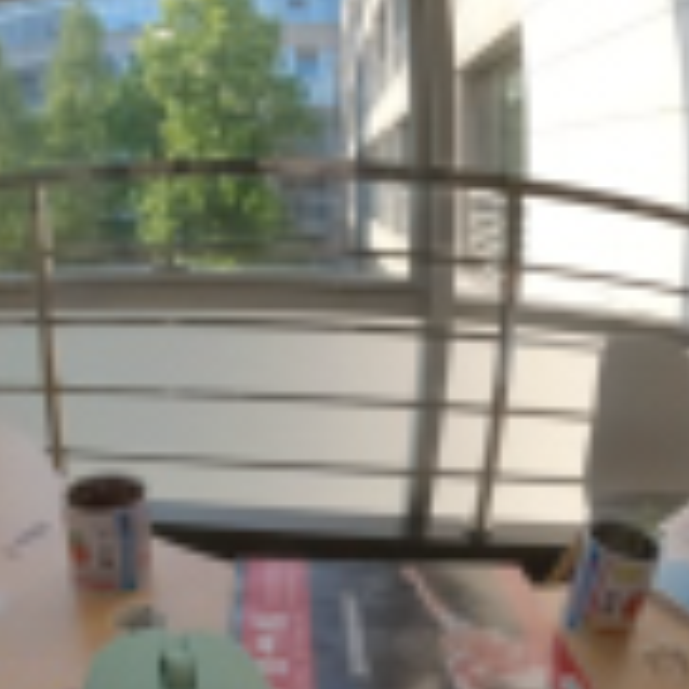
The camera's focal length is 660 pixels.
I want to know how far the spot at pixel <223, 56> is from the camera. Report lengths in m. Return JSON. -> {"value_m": 1.75}
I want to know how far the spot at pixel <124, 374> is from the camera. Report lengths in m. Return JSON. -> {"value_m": 1.86}
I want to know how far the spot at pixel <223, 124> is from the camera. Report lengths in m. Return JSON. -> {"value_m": 1.78}
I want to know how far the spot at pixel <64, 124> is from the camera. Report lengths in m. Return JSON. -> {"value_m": 1.76}
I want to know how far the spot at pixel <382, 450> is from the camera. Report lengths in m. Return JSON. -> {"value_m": 1.96}
